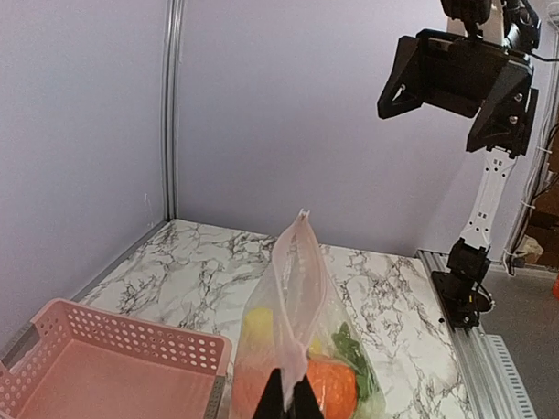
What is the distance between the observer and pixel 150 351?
389mm

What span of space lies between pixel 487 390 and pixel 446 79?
1.543ft

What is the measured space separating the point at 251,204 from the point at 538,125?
2.705 ft

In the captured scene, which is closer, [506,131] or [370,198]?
[506,131]

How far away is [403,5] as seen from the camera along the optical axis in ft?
1.931

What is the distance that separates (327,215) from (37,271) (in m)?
0.684

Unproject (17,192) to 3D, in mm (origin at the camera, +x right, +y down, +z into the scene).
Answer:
(-419, -31, 373)

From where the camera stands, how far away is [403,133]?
0.700 meters

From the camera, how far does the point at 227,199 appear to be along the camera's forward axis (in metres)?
0.857

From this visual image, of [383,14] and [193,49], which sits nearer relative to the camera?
[383,14]

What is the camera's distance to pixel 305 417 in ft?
0.202

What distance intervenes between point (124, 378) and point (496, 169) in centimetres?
70.3

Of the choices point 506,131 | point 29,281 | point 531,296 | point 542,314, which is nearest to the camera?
point 506,131

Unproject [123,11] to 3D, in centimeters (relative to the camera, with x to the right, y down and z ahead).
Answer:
(-33.9, -43.2, 52.2)

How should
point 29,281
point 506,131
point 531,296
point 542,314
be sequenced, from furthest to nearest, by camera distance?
point 531,296, point 542,314, point 29,281, point 506,131

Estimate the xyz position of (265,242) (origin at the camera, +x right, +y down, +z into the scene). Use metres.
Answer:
(-0.035, 0.085, 0.785)

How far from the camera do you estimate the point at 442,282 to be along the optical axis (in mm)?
645

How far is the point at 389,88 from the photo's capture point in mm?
209

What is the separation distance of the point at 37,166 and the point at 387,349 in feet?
2.196

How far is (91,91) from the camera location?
50.4cm

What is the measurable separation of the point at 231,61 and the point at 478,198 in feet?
2.139

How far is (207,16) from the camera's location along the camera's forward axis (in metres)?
0.689

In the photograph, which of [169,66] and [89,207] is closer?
[89,207]
